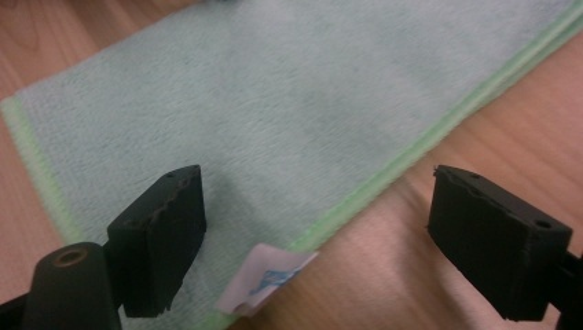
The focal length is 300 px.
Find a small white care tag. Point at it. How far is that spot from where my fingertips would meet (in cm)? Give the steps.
Where the fingertips would meet: pixel (314, 182), depth: about 11.2 cm
Small white care tag: pixel (266, 281), depth: about 9.7 cm
Ahead = object depth - fingertip depth = 9.7 - 11.2 = -1.5 cm
Right of the fingertips: about -1.7 cm
Down from the fingertips: about 3.1 cm
Distance = sqrt(ahead^2 + right^2 + down^2) = sqrt((-1.5)^2 + (-1.7)^2 + 3.1^2) = 3.8 cm
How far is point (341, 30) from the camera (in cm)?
13.9
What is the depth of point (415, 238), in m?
0.101
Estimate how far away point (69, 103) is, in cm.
13.2
